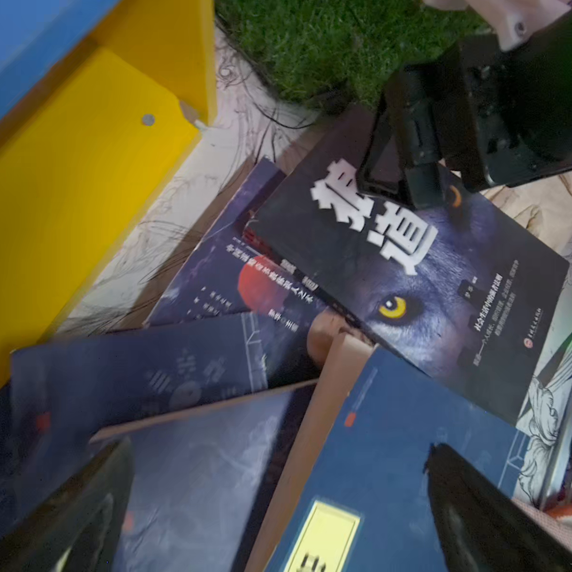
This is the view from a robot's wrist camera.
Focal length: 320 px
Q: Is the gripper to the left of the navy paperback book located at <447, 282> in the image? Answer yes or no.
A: yes
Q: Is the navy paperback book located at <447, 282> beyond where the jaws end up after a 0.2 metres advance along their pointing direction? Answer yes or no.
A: no
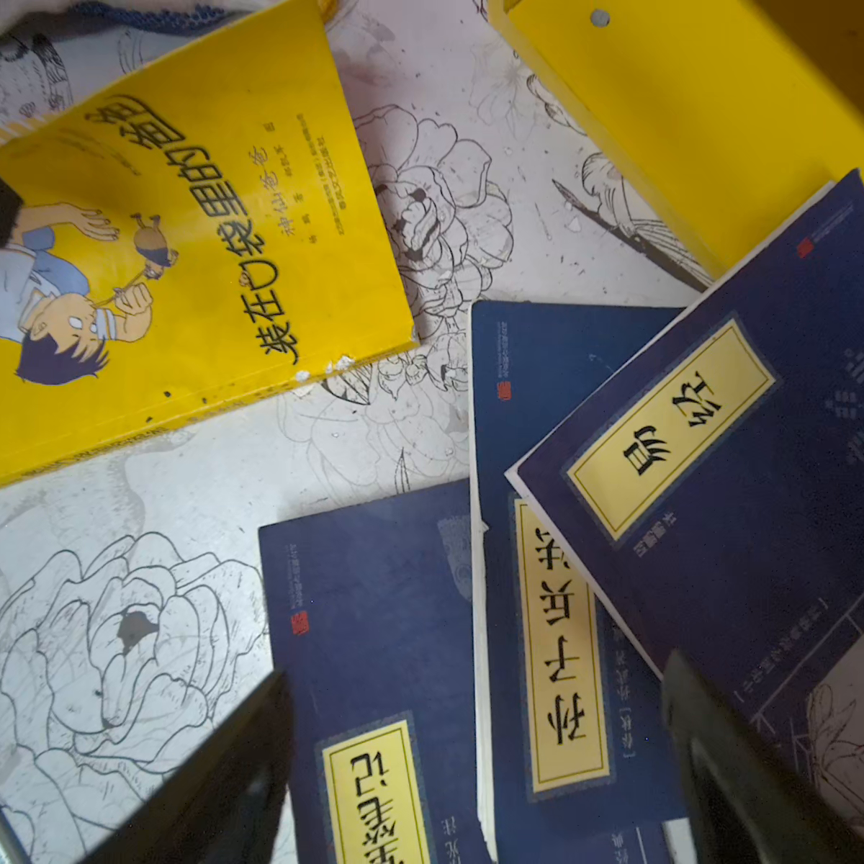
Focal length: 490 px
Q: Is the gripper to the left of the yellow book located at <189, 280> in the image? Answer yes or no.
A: no
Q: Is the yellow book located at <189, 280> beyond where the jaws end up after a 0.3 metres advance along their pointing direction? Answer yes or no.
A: no
